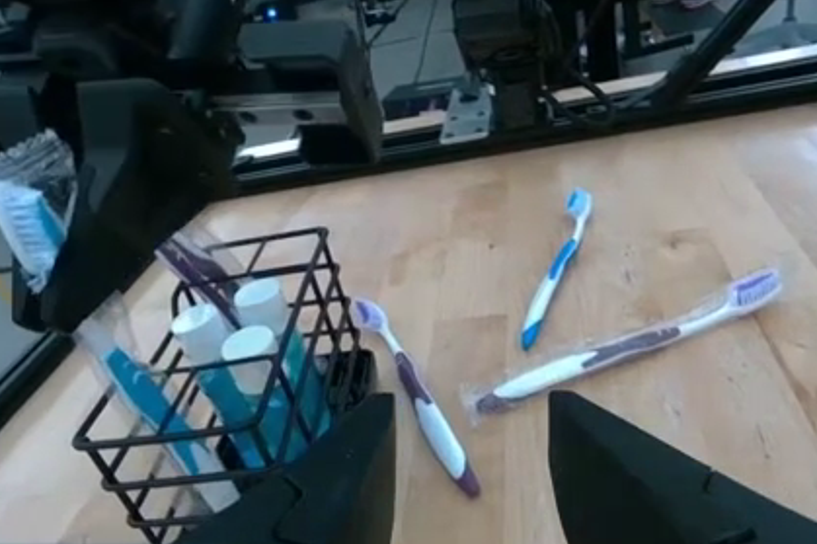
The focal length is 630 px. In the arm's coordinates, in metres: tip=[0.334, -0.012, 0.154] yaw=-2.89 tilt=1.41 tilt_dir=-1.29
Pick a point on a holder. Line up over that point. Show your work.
Holder: at (244, 385)
Spot straight below the gripper: below the picture
Error right in the picture ≈ -0.096 m
Error up in the picture ≈ 0.126 m
Picture right, in the arm's axes = (cos(yaw), sin(yaw)) = (cos(-2.89), sin(-2.89)) = (-0.969, -0.249)
Picture up, in the arm's axes = (-sin(yaw), cos(yaw)) = (0.249, -0.969)
Move = error right × picture right + error up × picture up = -0.096 × (-0.969, -0.249) + 0.126 × (0.249, -0.969) = (0.124, -0.098) m
Goal = tip + move = (0.334, -0.012) + (0.124, -0.098) = (0.458, -0.110) m
Distance to move = √(0.124² + (-0.098)²) = 0.158 m
Already lined up (within 0.02 m)? 0.158 ≥ 0.02, so no
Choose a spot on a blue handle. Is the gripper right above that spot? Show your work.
Blue handle: at (145, 388)
Spot straight below the gripper: below the picture
Error right in the picture ≈ -0.118 m
Error up in the picture ≈ 0.098 m
Picture right, in the arm's axes = (cos(yaw), sin(yaw)) = (cos(-2.89), sin(-2.89)) = (-0.969, -0.249)
Picture up, in the arm's axes = (-sin(yaw), cos(yaw)) = (0.249, -0.969)
Move = error right × picture right + error up × picture up = -0.118 × (-0.969, -0.249) + 0.098 × (0.249, -0.969) = (0.139, -0.066) m
Goal = tip + move = (0.334, -0.012) + (0.139, -0.066) = (0.473, -0.078) m
Distance to move = √(0.139² + (-0.066)²) = 0.154 m
Lined up (within 0.02 m)? 0.154 ≥ 0.02, so no
